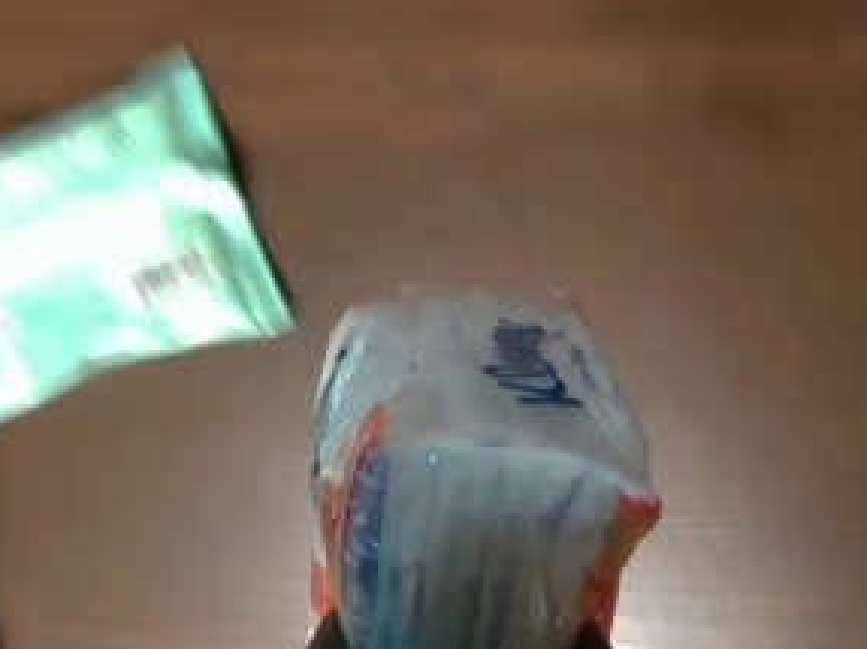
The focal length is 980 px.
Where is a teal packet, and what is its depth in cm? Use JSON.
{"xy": [70, 258], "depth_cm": 30.0}
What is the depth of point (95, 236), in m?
0.298
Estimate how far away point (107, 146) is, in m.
0.296
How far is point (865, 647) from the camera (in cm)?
29.3
